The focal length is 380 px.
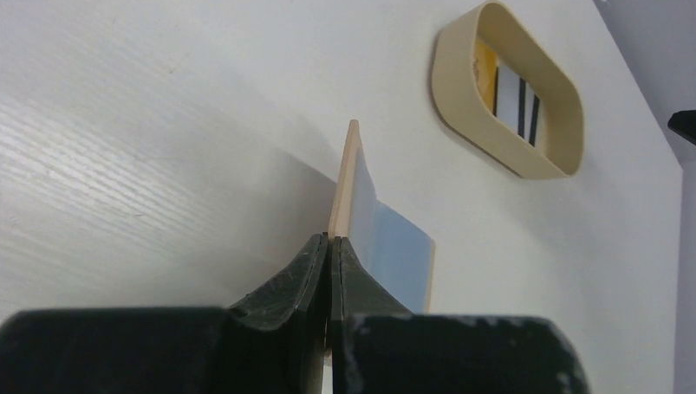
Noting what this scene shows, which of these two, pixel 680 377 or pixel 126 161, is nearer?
pixel 126 161

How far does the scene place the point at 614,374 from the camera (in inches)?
18.83

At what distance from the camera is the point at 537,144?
0.39 meters

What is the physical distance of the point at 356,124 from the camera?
0.560 feet

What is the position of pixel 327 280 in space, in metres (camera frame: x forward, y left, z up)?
(0.111, 0.006, -0.025)

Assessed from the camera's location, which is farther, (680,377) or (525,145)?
(680,377)

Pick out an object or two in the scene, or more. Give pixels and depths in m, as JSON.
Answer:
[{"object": "tan-brown folding card holder", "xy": [346, 176], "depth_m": 0.161}]

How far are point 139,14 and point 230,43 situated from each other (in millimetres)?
45

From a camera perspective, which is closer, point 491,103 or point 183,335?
point 183,335

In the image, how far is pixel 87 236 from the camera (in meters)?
0.16

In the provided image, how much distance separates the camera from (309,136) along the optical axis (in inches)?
9.09

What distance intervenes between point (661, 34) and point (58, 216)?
0.79 metres

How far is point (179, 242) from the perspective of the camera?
181mm

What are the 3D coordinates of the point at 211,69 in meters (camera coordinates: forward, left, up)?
(0.198, 0.072, 0.067)

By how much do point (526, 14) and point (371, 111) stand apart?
0.27 meters

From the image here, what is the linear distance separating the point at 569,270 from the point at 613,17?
0.43m

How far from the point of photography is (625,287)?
526 millimetres

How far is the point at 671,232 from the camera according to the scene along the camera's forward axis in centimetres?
68.4
